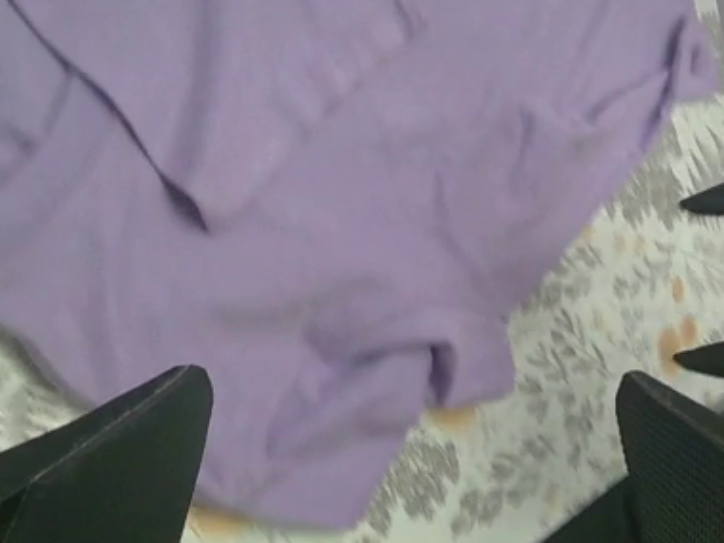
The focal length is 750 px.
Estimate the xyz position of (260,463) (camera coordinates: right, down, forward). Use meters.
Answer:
(-0.042, 0.080, 0.313)

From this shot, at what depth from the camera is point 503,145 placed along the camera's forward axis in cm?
45.5

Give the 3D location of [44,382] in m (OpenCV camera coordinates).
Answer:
(-0.113, 0.040, 0.273)

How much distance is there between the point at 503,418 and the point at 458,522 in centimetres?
6.9

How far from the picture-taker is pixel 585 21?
541mm

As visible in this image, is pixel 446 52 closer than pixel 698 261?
Yes

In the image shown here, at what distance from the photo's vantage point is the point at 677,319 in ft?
1.95

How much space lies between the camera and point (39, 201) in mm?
268

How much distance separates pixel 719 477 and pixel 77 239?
0.24 metres

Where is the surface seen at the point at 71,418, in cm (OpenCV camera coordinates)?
(-10.6, 5.4, 27.8)

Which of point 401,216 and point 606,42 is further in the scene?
point 606,42

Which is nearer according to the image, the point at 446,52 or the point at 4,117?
the point at 4,117

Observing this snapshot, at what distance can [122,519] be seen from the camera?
10.9 cm

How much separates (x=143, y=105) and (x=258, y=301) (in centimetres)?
9.4

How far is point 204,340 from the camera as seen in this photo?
31.5cm

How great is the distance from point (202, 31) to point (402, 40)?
126 mm

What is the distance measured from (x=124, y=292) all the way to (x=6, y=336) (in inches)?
1.76

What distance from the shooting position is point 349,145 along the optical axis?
1.223ft

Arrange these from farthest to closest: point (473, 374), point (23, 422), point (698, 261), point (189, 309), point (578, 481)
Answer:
point (698, 261), point (578, 481), point (473, 374), point (189, 309), point (23, 422)

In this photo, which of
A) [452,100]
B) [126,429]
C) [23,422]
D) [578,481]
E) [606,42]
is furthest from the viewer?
[606,42]

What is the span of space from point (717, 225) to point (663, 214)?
3.98 inches

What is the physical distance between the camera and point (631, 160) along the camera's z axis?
566 mm

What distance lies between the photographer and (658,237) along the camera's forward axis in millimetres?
587
